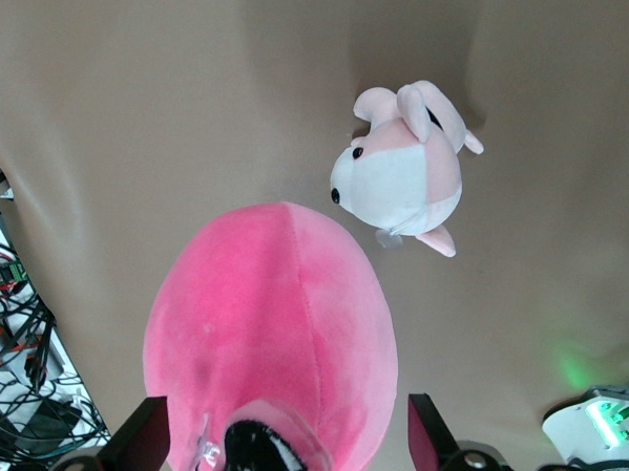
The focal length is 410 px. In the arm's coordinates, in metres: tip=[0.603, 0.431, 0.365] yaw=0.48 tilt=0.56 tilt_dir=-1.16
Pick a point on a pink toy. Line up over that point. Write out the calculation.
Pink toy: at (272, 351)
Where the gripper would land: (314, 101)
Offset right in the image ≈ -0.007 m
Offset up in the image ≈ 0.014 m (as if seen from straight overhead; perspective puts the point's pixel below the landing spot)
Image right, in the arm's axes = (cos(yaw), sin(yaw)) = (cos(0.48), sin(0.48)) = (0.887, 0.462)
Image up, in the arm's axes = (-sin(yaw), cos(yaw)) = (-0.462, 0.887)
Move = offset right × image right + offset up × image up = -0.007 × (0.887, 0.462) + 0.014 × (-0.462, 0.887) = (-0.013, 0.009) m
Goal = tip + move = (0.603, 0.431) + (-0.013, 0.009) = (0.590, 0.440) m
Distance to move = √((-0.013)² + 0.009²) = 0.016 m
Lined up before the move (within 0.02 m)? 0.016 < 0.02, so yes
